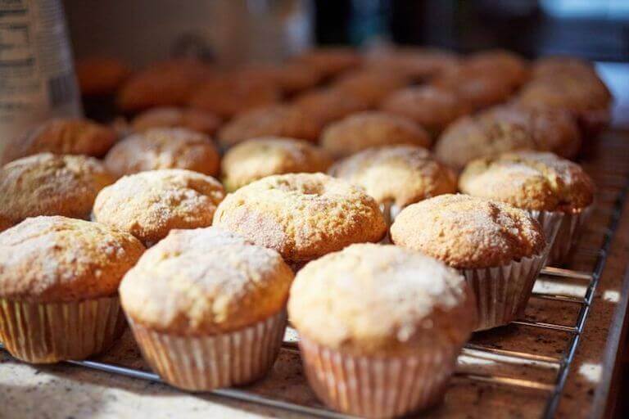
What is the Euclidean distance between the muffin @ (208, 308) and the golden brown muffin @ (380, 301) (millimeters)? Estimated: 69 millimeters.
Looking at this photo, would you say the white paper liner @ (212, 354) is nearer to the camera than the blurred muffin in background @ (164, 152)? Yes
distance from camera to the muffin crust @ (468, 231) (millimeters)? The depth is 450 millimeters.
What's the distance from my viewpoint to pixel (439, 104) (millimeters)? Roughly 708 millimeters from the viewpoint.
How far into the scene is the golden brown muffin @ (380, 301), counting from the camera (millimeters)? Roughly 387 millimeters.
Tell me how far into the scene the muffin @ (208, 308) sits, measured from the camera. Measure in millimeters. I'd say 399 millimeters.
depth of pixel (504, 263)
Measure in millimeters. About 449 millimeters from the camera.
